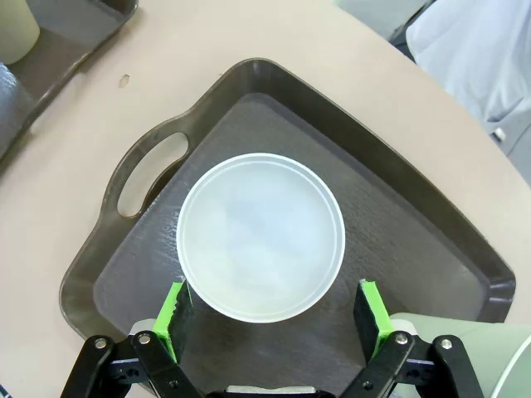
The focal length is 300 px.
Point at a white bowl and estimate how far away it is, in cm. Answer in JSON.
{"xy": [260, 227], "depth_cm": 24.1}
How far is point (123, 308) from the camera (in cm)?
22.5
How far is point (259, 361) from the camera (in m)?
0.232
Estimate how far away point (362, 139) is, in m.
0.257
